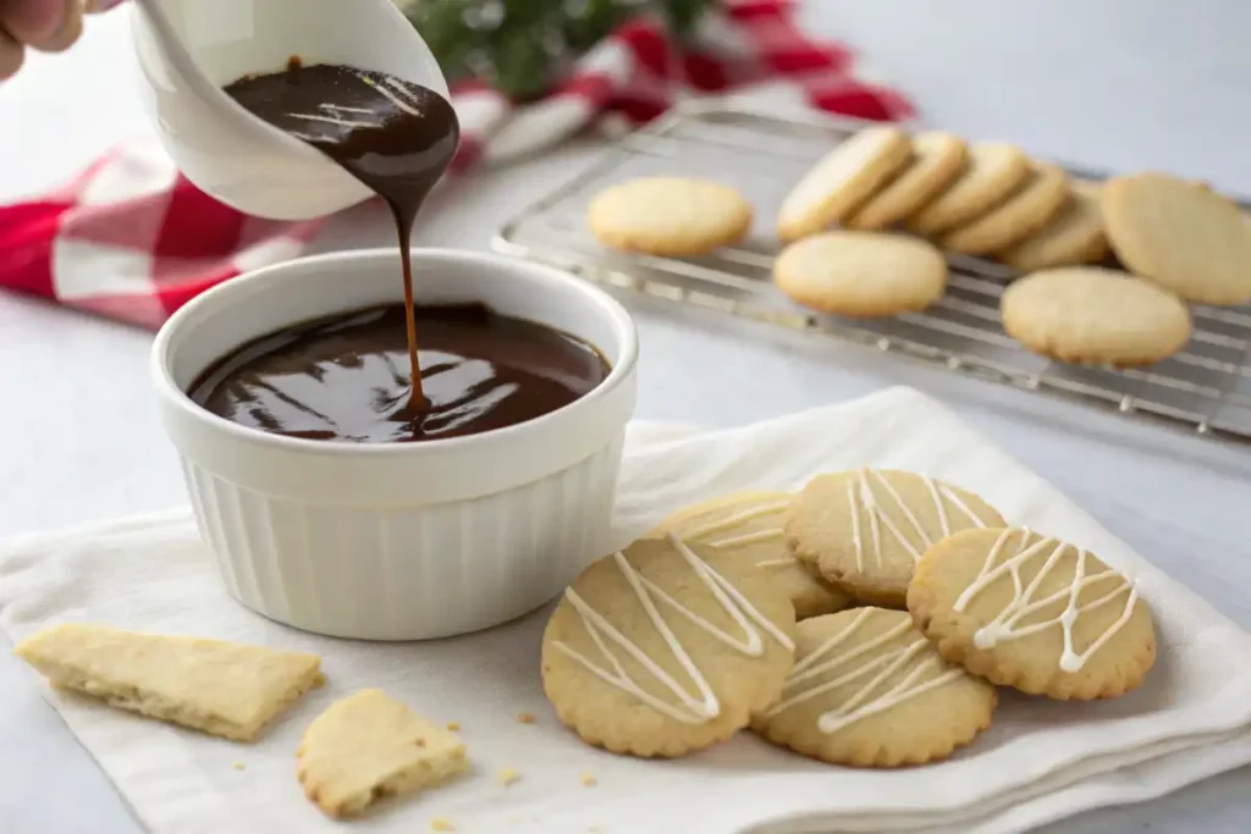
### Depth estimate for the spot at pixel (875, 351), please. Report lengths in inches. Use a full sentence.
The z-distance from the camera to the spot at pixel (875, 351) is 25.2 in.

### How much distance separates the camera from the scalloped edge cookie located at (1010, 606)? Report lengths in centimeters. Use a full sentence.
Relative to the camera, the scalloped edge cookie located at (1010, 606) sits at a depth of 46.0 cm.

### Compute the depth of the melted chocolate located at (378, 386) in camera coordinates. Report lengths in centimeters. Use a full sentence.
In camera coordinates, the melted chocolate located at (378, 386) has a depth of 49.6 cm.

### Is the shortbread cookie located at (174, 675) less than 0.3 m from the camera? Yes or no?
no

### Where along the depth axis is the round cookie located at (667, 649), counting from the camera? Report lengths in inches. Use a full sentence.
From the lens, the round cookie located at (667, 649) is about 17.8 in away.

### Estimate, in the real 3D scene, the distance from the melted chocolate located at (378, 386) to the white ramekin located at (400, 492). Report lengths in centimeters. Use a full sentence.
A straight line from the melted chocolate located at (378, 386) to the white ramekin located at (400, 492) would be 4.8 cm long.

